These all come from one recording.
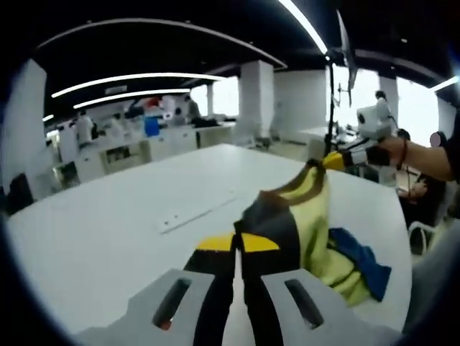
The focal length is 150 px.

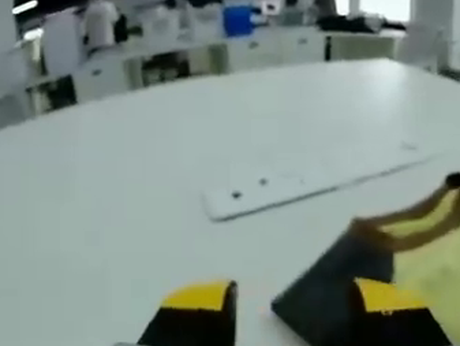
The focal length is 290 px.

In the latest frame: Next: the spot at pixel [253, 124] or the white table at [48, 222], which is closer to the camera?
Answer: white table at [48, 222]
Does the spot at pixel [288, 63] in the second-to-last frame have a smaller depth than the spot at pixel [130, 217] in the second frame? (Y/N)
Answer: N
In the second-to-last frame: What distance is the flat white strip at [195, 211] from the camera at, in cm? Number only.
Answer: 40
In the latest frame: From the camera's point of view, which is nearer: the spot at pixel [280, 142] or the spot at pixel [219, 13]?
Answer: spot at pixel [280, 142]
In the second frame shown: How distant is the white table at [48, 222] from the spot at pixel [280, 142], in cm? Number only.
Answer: 31
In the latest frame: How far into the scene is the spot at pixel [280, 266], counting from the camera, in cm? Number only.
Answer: 21
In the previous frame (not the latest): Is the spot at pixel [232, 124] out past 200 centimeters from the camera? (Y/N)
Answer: Y
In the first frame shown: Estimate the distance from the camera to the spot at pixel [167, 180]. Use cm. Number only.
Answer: 58
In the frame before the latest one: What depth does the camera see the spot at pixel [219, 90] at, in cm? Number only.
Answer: 533
